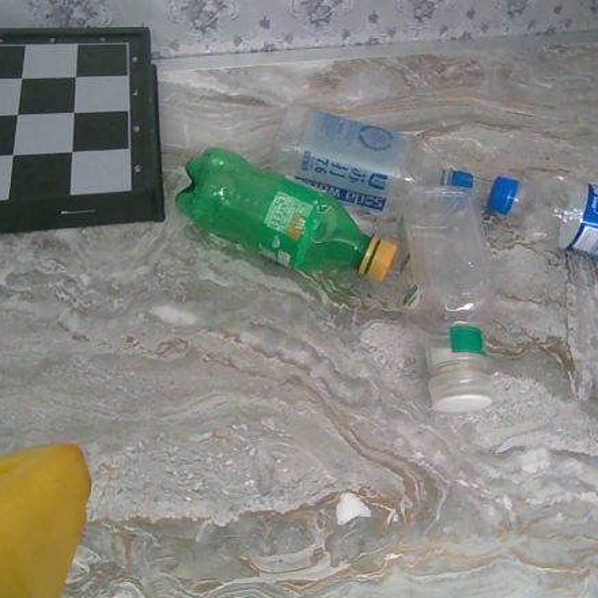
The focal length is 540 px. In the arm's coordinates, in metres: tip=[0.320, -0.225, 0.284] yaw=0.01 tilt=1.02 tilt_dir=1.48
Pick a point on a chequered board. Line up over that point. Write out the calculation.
Chequered board: pixel (19, 124)
Going straight down, the gripper lands at: (278, 568)
Offset right in the image ≈ -0.217 m
Offset up in the image ≈ 0.284 m
Image right, in the arm's axes = (cos(yaw), sin(yaw)) = (cos(0.01), sin(0.01)) = (1.000, 0.010)
Image up, in the arm's axes = (-sin(yaw), cos(yaw)) = (-0.010, 1.000)
Move = offset right * image right + offset up * image up = -0.217 * (1.000, 0.010) + 0.284 * (-0.010, 1.000) = (-0.220, 0.282) m
Goal = tip + move = (0.320, -0.225) + (-0.220, 0.282) = (0.100, 0.057) m
Distance to move = sqrt((-0.220)^2 + 0.282^2) = 0.358 m
Lined up already (within 0.02 m)? 0.358 >= 0.02, so no
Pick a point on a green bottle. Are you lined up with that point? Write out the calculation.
Green bottle: pixel (277, 211)
Going straight down, the gripper lands at: (278, 568)
Offset right in the image ≈ -0.019 m
Offset up in the image ≈ 0.214 m
Image right, in the arm's axes = (cos(yaw), sin(yaw)) = (cos(0.01), sin(0.01)) = (1.000, 0.010)
Image up, in the arm's axes = (-sin(yaw), cos(yaw)) = (-0.010, 1.000)
Move = offset right * image right + offset up * image up = -0.019 * (1.000, 0.010) + 0.214 * (-0.010, 1.000) = (-0.021, 0.214) m
Goal = tip + move = (0.320, -0.225) + (-0.021, 0.214) = (0.299, -0.011) m
Distance to move = sqrt((-0.021)^2 + 0.214^2) = 0.215 m
Lined up (within 0.02 m)? 0.215 >= 0.02, so no
